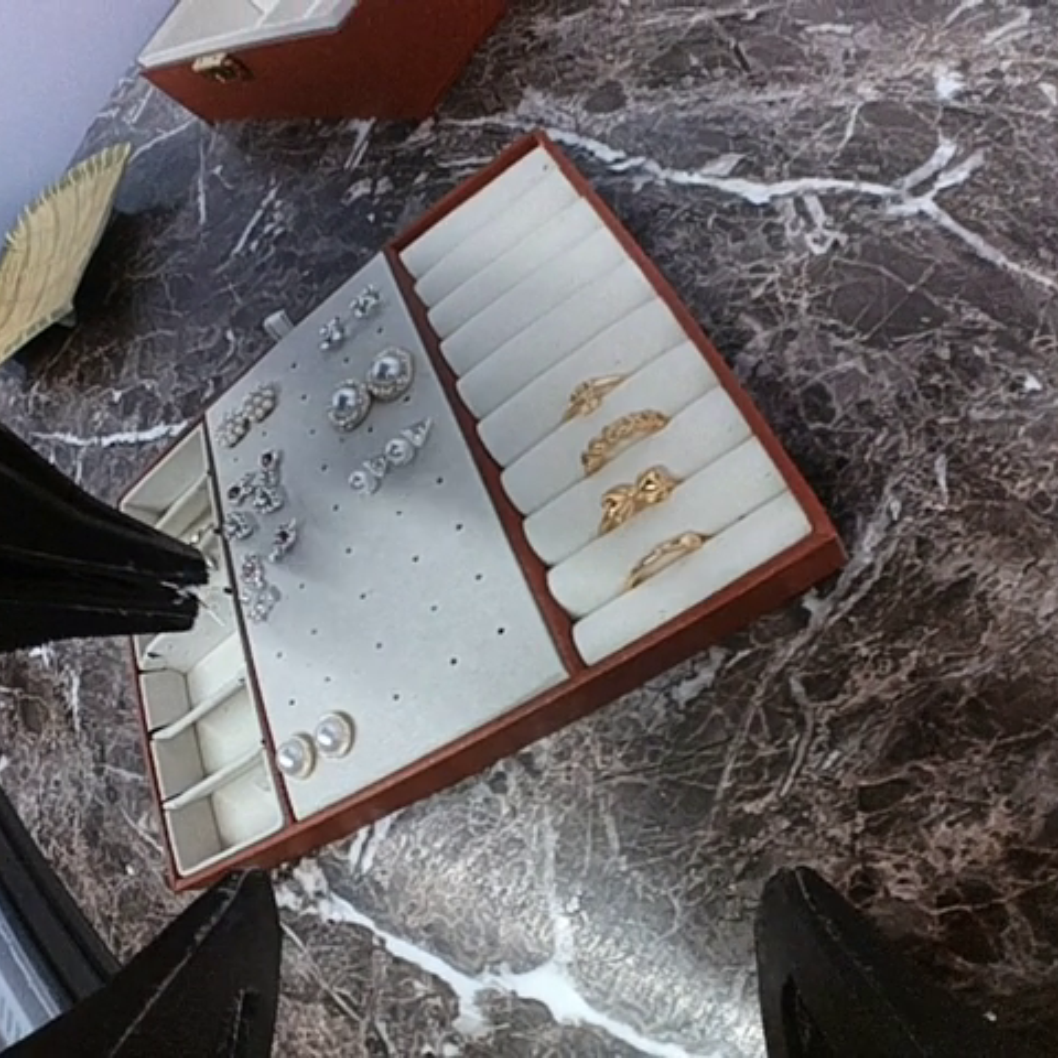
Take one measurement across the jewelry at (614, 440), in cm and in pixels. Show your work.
Real span ≈ 2.0 cm
Edges: (582, 462), (657, 412)
Apparent span = sqrt((657 - 582)^2 + (462 - 412)^2) = 90 px
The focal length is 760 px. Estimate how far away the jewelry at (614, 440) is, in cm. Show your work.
Distance from the camera = focal length * real span / apparent span = 760 * 2.0 / 90 = 16.9 cm
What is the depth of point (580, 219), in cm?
19.1
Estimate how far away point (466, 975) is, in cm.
17.1
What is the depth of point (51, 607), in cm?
13.7
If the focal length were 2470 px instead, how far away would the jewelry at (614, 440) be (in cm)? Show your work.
Distance from the camera = focal length * real span / apparent span = 2470 * 2.0 / 90 = 54.9 cm
